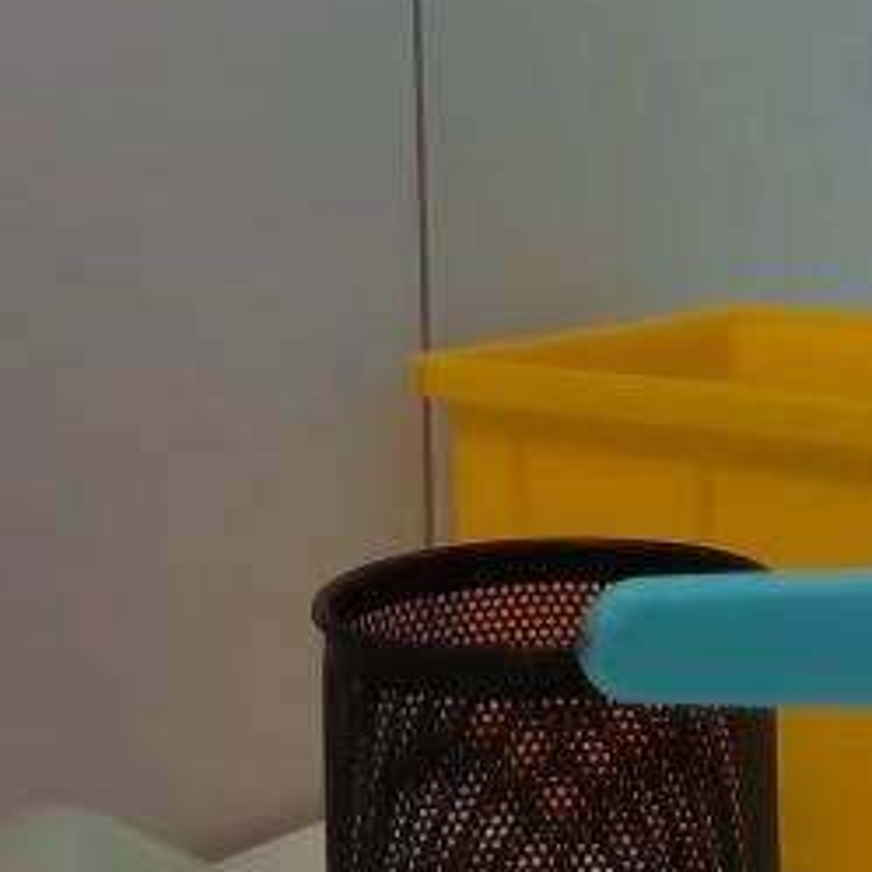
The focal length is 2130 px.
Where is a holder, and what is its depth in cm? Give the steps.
Pixel: (548, 796)
Endpoints: (327, 789), (775, 789)
Apparent size = 775 - 327 = 448 px
Real size: about 7.5 cm
Depth = focal length * real size / apparent size = 2130 * 7.5 / 448 = 35.7 cm
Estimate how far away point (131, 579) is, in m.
0.518
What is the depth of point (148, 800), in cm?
52.5
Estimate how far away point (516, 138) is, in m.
0.619
